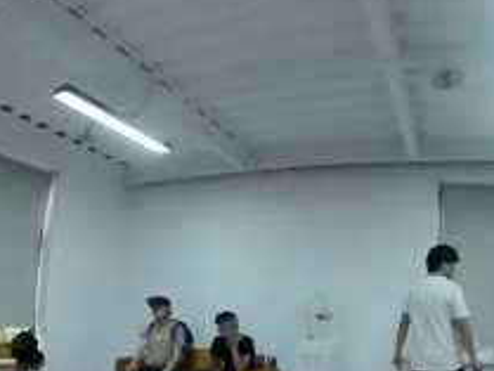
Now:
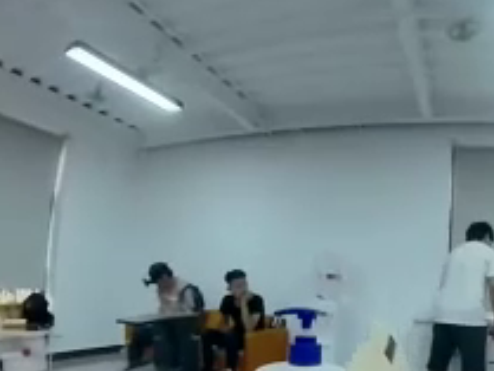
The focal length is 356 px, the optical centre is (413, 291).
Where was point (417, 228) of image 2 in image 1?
[403, 263]
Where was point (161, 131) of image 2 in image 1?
[151, 168]
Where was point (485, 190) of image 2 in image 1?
[472, 224]
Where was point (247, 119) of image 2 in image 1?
[235, 158]
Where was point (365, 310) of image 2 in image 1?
[354, 350]
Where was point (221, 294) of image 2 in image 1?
[211, 335]
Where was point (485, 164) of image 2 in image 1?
[472, 200]
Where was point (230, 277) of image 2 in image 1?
[220, 319]
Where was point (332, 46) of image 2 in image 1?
[319, 90]
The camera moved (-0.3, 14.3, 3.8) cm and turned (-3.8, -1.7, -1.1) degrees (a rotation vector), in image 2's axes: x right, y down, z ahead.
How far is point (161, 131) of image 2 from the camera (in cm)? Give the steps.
Same point in image 1: (151, 168)
Lens distortion: too large to triangulate
Estimated depth: about 366.1 cm
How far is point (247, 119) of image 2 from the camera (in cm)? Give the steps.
Same point in image 1: (235, 158)
Lens distortion: too large to triangulate
Estimated depth: about 327.5 cm
